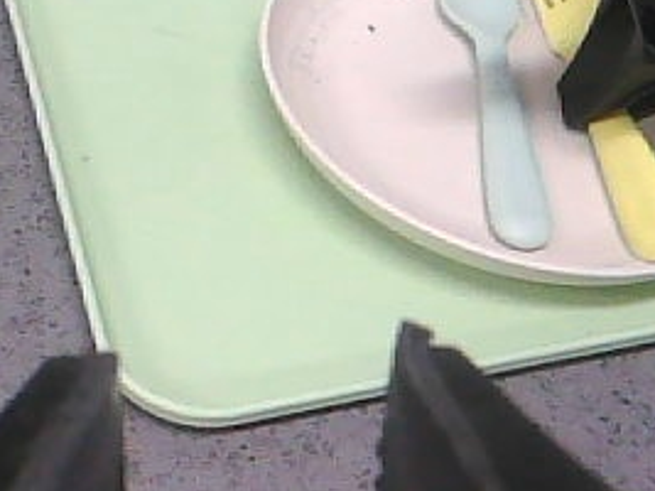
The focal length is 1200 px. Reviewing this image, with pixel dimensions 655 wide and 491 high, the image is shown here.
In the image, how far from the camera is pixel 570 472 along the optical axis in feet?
0.303

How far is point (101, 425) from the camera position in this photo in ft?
0.352

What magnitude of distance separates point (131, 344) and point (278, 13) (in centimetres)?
15.0

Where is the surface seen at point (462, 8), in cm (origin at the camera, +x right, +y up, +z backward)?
(5.5, 9.7, -49.1)

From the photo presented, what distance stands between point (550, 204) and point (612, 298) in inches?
1.62

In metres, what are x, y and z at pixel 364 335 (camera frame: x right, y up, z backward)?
(0.012, -0.028, -0.389)

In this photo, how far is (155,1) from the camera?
1.575 ft

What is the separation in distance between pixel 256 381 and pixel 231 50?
15.4 cm

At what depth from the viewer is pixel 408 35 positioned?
0.486m

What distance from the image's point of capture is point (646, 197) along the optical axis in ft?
1.400

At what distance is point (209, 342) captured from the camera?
0.376 m

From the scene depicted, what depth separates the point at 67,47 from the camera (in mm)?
453

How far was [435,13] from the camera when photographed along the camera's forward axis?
0.498 metres

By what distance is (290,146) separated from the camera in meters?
0.439

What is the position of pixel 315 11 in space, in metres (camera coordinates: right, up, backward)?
(-0.005, 0.094, -0.475)

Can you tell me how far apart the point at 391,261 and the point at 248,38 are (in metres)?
0.121

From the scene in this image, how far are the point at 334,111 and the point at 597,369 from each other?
5.18 inches

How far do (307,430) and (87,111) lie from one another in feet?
0.485
